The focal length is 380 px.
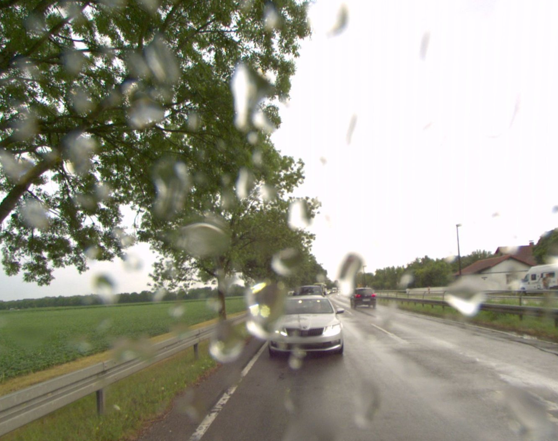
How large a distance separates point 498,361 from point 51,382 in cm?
1329

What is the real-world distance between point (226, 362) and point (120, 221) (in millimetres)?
5242

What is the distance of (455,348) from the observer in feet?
30.6

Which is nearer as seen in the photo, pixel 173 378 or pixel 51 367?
pixel 173 378

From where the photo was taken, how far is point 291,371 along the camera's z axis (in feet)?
24.6

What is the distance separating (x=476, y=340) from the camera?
10360mm

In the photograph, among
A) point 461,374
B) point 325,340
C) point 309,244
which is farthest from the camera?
point 309,244

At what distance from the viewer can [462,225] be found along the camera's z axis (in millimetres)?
23755

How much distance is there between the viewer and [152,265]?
79.2 ft

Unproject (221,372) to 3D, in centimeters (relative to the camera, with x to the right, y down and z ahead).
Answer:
(-121, 316, 759)

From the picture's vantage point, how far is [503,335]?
1269 cm

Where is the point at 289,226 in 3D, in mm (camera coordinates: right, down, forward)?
(755, 546, 27451)

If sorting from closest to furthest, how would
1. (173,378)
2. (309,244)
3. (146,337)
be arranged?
(173,378) < (146,337) < (309,244)

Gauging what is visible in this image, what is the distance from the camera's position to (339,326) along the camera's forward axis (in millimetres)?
8742

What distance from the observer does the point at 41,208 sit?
1175 cm

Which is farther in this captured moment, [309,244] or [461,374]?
[309,244]

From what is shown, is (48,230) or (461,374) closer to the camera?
(461,374)

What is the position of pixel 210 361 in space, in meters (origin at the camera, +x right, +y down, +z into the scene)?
(-1.58, 3.21, 8.40)

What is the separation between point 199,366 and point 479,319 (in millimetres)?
12067

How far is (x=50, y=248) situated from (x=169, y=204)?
4.11 metres

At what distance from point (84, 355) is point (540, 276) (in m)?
34.1

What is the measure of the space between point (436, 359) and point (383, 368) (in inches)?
56.7

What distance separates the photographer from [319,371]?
750cm
